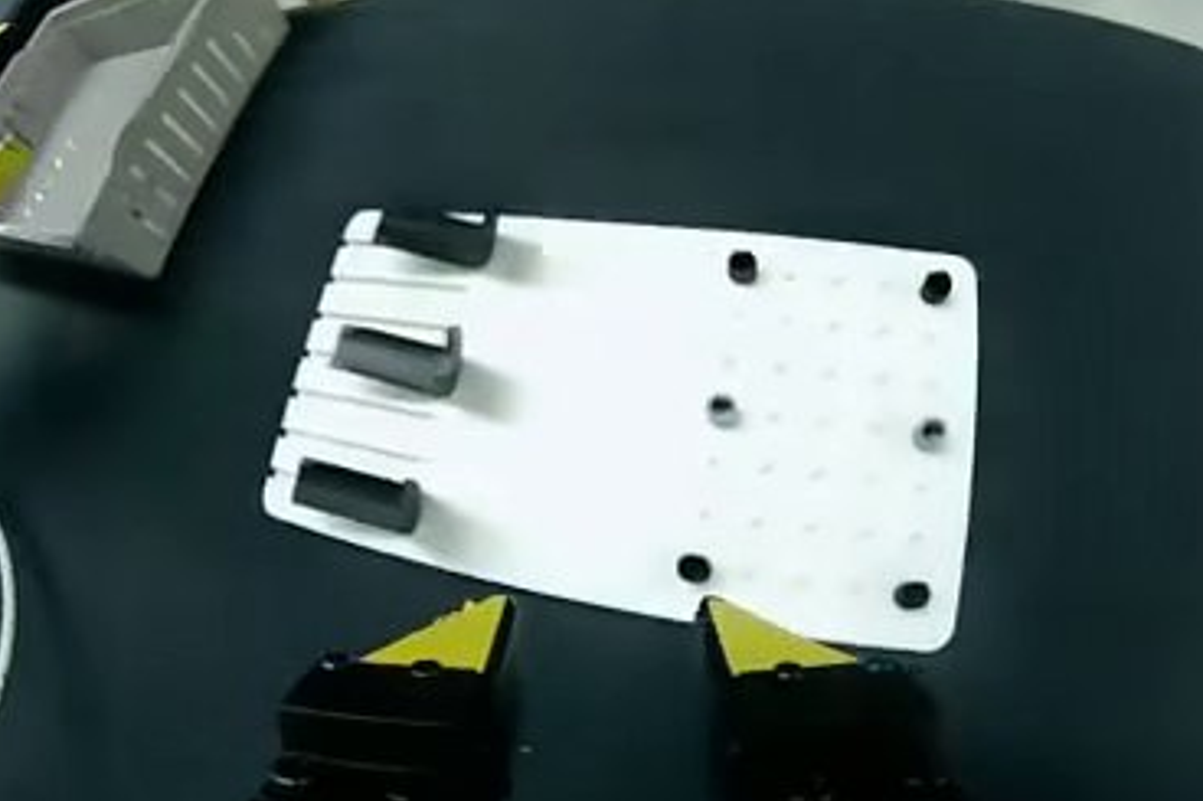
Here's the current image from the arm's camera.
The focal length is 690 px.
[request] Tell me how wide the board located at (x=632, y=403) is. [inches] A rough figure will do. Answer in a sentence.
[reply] The real-world width of the board located at (x=632, y=403) is close to 6 inches.
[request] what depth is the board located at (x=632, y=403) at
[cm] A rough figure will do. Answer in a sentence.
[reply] The distance between the lens and the board located at (x=632, y=403) is 27 centimetres.
